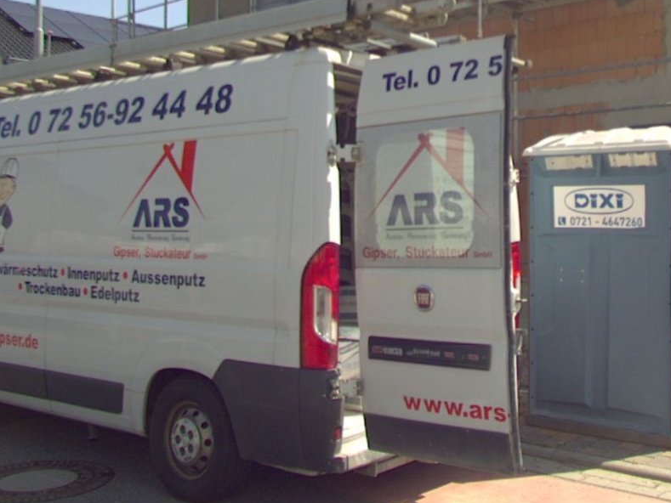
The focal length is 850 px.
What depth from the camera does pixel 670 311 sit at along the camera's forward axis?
5.68 m

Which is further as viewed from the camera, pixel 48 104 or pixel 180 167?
pixel 48 104

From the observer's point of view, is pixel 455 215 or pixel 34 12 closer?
pixel 455 215

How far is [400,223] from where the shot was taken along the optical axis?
3.91 meters

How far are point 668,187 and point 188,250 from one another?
127 inches

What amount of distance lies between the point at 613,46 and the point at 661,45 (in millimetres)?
582

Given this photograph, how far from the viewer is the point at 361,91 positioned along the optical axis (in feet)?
13.4

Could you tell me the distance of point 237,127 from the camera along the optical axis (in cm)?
448

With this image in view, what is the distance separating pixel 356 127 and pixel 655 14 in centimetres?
640

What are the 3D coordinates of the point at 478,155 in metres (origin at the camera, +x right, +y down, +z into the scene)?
(0.62, -0.40, 3.62)

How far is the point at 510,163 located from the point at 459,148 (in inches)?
11.8

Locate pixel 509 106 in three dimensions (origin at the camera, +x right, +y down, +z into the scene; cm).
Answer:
(75, -60, 353)

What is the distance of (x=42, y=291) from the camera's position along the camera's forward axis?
554 cm

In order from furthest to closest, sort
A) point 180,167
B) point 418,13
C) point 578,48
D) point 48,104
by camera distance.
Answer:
point 578,48 > point 48,104 > point 180,167 > point 418,13

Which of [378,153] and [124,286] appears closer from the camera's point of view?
[378,153]

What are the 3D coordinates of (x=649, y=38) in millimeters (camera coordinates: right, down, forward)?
(3532, -2324, 9161)

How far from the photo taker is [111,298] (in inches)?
198

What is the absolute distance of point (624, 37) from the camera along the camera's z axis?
9.39 metres

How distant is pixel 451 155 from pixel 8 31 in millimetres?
21768

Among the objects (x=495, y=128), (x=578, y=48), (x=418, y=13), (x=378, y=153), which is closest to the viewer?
(x=495, y=128)

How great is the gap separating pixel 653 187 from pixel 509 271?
2.63 metres

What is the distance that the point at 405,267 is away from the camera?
154 inches

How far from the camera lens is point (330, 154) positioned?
4070mm
